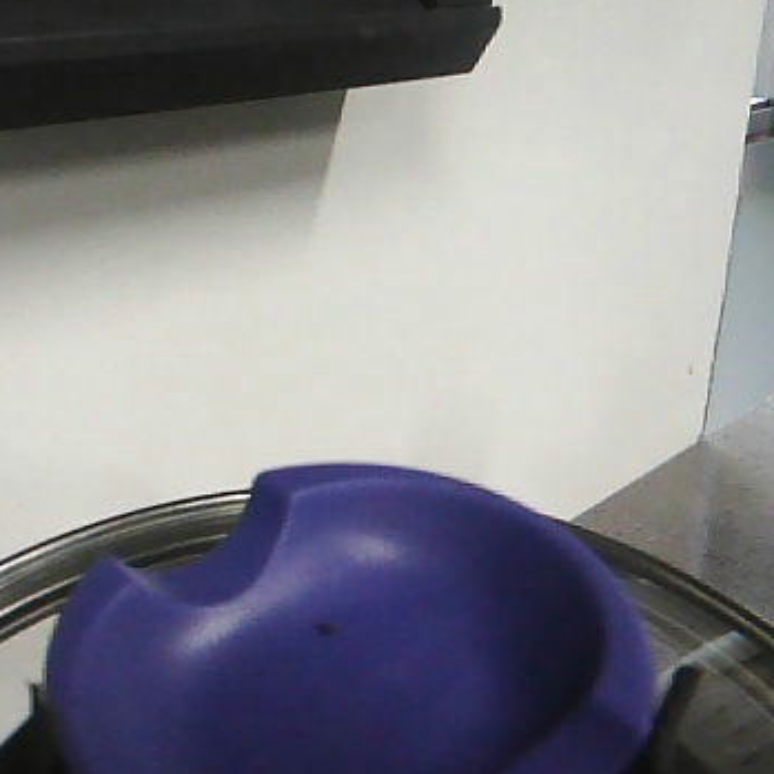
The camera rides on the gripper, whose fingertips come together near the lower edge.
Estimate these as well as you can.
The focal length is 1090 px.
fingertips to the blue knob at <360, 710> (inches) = 0.3
